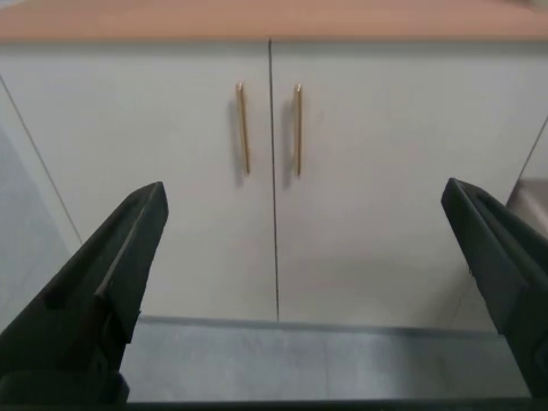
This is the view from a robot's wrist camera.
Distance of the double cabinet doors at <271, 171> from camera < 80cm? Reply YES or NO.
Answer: YES
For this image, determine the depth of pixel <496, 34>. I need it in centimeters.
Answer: around 46cm
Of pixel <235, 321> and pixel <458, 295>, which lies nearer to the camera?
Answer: pixel <458, 295>
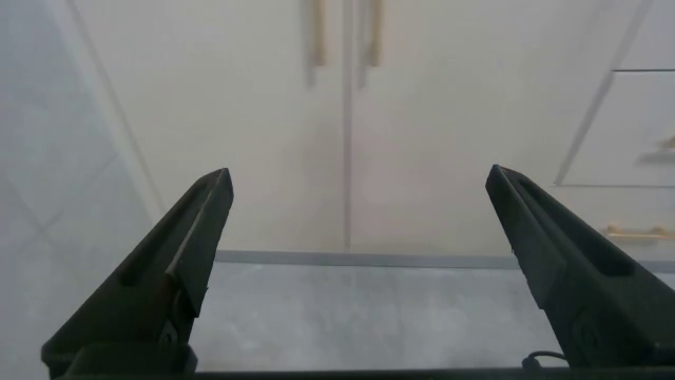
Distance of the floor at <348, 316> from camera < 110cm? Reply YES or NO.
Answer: YES
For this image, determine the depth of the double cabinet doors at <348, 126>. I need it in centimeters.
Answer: around 60cm
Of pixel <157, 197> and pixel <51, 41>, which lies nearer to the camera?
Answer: pixel <51, 41>
